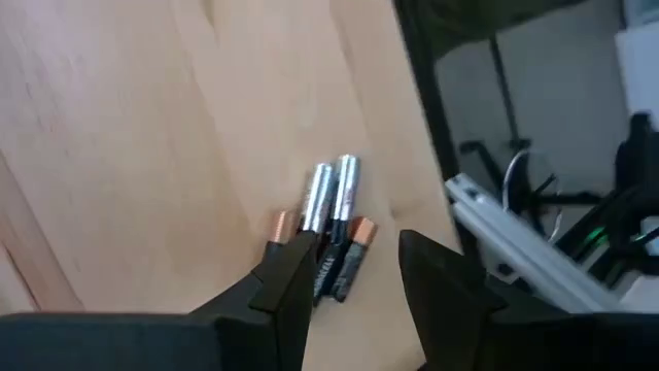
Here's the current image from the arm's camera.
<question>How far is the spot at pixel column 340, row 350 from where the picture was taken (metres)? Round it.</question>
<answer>0.19 m</answer>
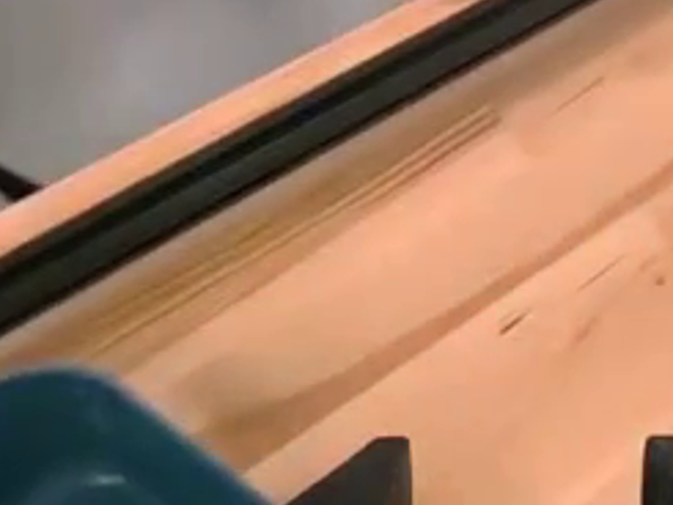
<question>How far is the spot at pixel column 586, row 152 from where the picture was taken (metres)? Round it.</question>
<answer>0.40 m</answer>
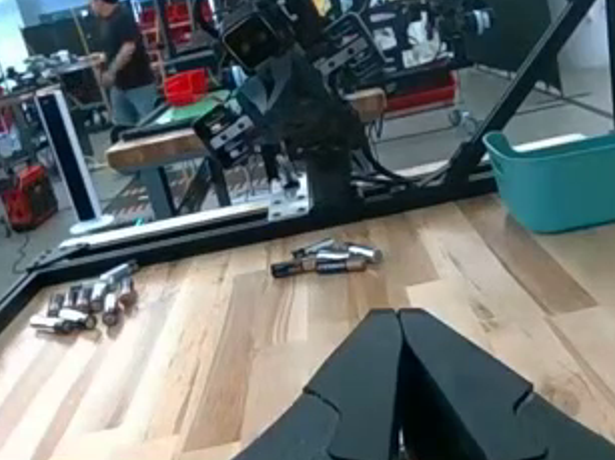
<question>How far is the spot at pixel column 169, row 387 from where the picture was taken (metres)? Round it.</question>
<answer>0.50 m</answer>
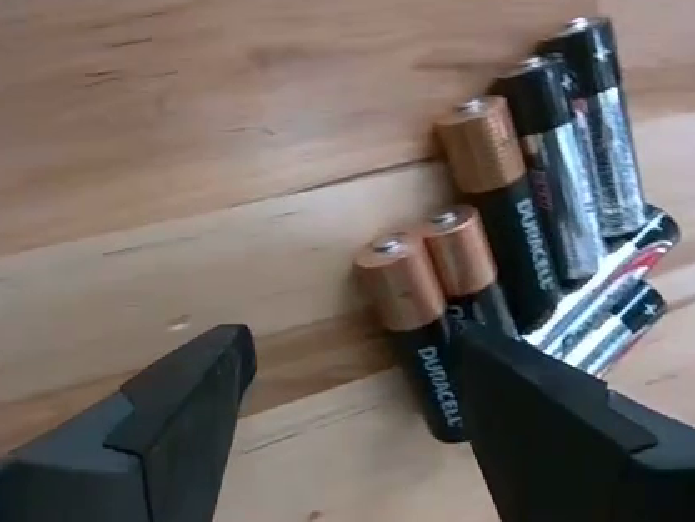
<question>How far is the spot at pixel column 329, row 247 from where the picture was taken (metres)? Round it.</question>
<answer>0.10 m</answer>
